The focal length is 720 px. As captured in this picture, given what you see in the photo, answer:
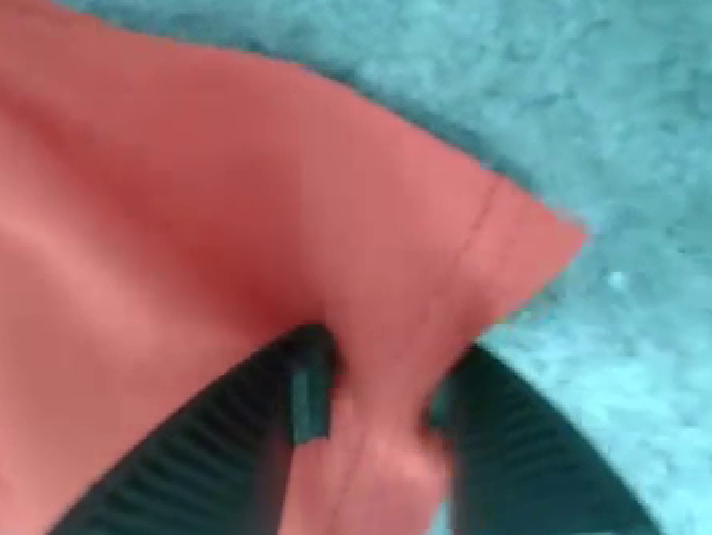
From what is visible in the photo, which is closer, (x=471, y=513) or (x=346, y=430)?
(x=471, y=513)

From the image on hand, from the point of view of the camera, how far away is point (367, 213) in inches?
5.27

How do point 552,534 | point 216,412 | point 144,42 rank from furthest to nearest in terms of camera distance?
point 144,42 > point 216,412 > point 552,534

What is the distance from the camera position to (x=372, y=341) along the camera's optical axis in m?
0.143

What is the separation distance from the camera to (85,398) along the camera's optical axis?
145 mm

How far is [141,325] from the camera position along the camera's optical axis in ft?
0.463

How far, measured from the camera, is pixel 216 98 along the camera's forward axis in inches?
5.13

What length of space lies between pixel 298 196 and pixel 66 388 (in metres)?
0.060

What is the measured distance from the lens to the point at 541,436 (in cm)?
9.9

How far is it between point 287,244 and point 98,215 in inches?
1.40

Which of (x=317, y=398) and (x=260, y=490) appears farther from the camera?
(x=317, y=398)

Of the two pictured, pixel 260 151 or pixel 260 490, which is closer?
pixel 260 490

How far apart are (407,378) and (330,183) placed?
4.0 centimetres

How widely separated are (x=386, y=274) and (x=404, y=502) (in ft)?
0.143

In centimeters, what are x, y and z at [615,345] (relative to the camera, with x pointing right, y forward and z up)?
(5.0, 14.0, -1.5)

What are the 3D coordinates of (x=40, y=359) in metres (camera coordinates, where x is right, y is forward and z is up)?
(-0.061, 0.145, -0.018)

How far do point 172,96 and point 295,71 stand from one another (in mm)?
23

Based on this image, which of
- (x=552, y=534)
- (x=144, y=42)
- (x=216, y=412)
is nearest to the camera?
(x=552, y=534)

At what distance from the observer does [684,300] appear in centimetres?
13.5

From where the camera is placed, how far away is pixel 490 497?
0.297ft

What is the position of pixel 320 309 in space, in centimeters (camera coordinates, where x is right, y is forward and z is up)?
(-0.7, 14.6, -0.9)

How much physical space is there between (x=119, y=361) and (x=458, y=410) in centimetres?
7.0

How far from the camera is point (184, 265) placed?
139 mm
